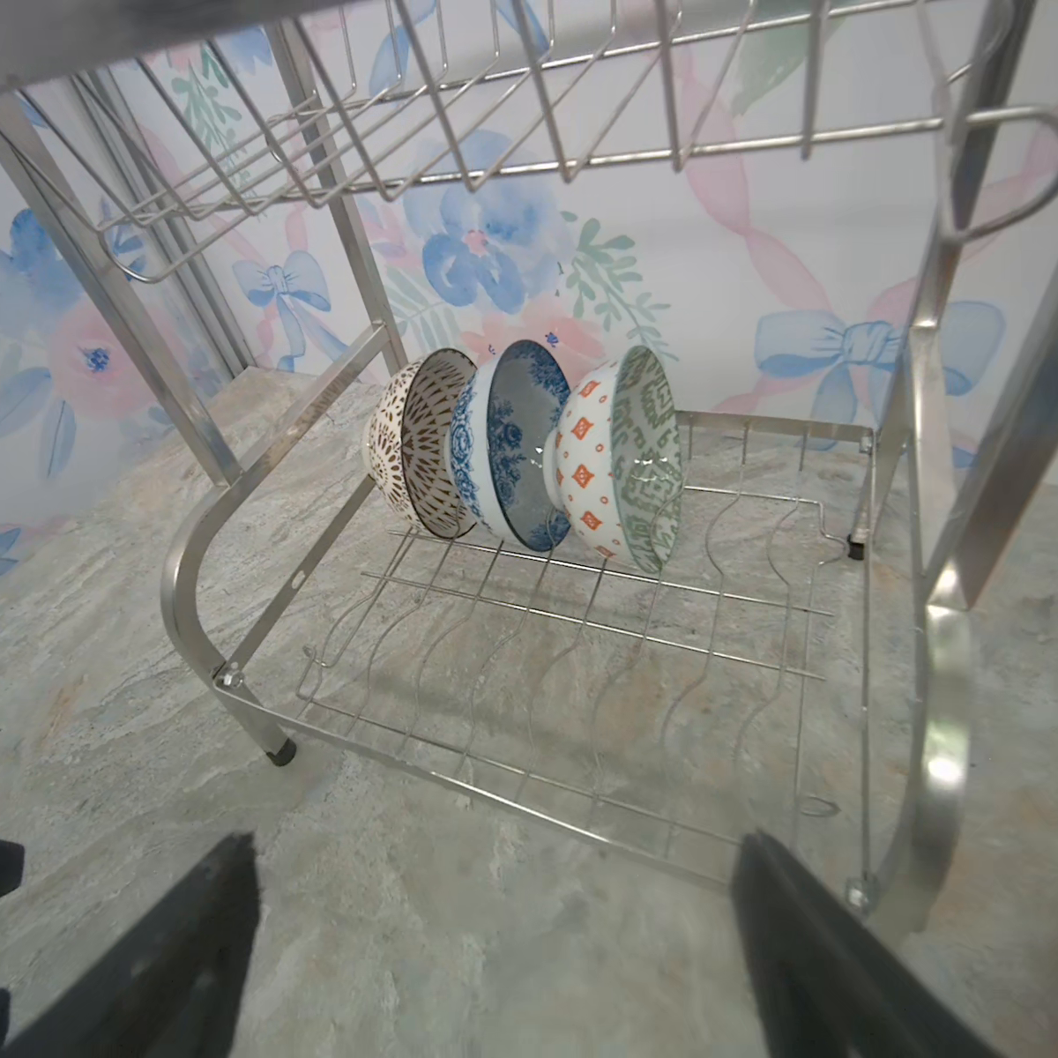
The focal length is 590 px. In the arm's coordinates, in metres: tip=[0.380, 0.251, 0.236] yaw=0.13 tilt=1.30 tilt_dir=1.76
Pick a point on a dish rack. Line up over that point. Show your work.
Dish rack: at (189, 567)
Going straight down, the gripper lands: below the picture
Gap right in the picture ≈ -0.177 m
Gap up in the picture ≈ 0.167 m
Picture right, in the arm's axes = (cos(yaw), sin(yaw)) = (cos(0.13), sin(0.13)) = (0.992, 0.130)
Picture up, in the arm's axes = (-sin(yaw), cos(yaw)) = (-0.130, 0.992)
Move = gap right × picture right + gap up × picture up = -0.177 × (0.992, 0.130) + 0.167 × (-0.130, 0.992) = (-0.197, 0.143) m
New position = tip + move = (0.380, 0.251) + (-0.197, 0.143) = (0.183, 0.394) m
Distance to move = √((-0.197)² + 0.143²) = 0.243 m
Lined up before the move (within 0.02 m)? 0.243 ≥ 0.02, so no
